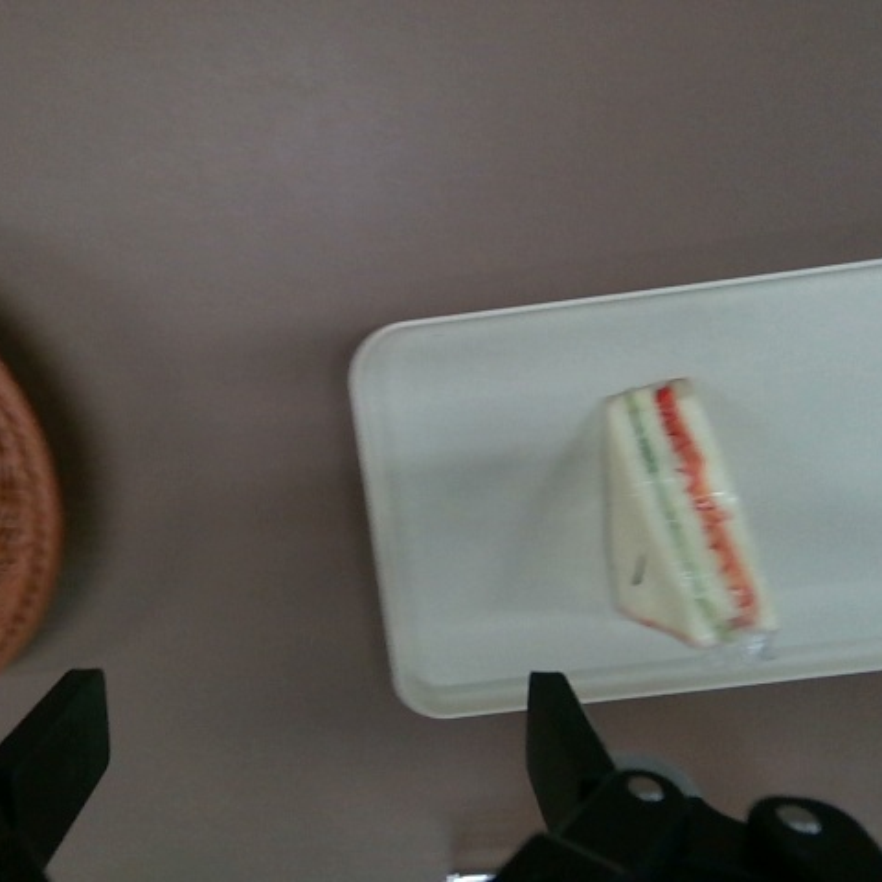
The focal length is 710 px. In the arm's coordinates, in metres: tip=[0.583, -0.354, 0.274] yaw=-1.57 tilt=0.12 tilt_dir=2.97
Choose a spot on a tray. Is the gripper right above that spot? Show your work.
Tray: at (822, 368)
Going straight down, the gripper lands at: (361, 414)
Offset right in the picture ≈ 0.268 m
Offset up in the picture ≈ 0.025 m
Picture right, in the arm's axes = (cos(yaw), sin(yaw)) = (cos(-1.57), sin(-1.57)) = (0.001, -1.000)
Picture up, in the arm's axes = (-sin(yaw), cos(yaw)) = (1.000, 0.001)
Move = offset right · picture right + offset up · picture up = 0.268 · (0.001, -1.000) + 0.025 · (1.000, 0.001) = (0.025, -0.268) m
Goal = tip + move = (0.583, -0.354) + (0.025, -0.268) = (0.608, -0.622) m
Distance to move = √(0.025² + (-0.268)²) = 0.269 m
Lined up (within 0.02 m)? 0.269 ≥ 0.02, so no
